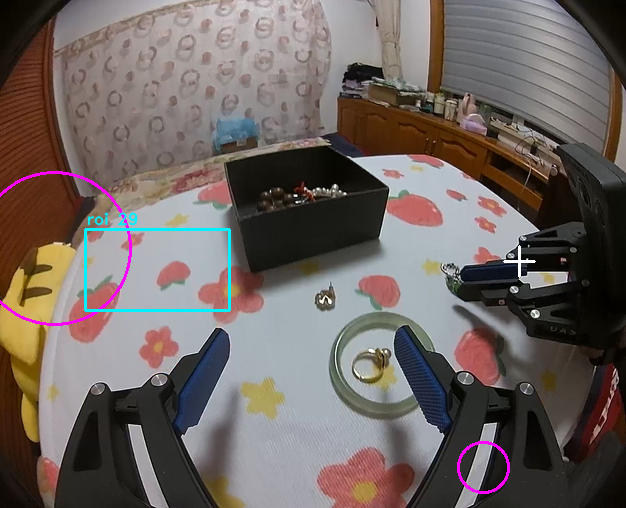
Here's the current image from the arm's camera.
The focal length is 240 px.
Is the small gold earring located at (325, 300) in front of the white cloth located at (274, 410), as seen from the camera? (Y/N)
N
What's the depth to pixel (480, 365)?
13.4 cm
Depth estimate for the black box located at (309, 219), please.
18.1 cm
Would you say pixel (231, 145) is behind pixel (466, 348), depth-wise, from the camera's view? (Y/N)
Y
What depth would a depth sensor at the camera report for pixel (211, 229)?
24.4 cm
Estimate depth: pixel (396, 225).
24.8 cm
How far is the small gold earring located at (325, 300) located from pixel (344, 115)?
228.1 cm
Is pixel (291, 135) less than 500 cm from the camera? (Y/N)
Y
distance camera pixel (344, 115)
192.7 cm
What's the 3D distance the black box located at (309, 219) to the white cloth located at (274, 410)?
13.6 cm
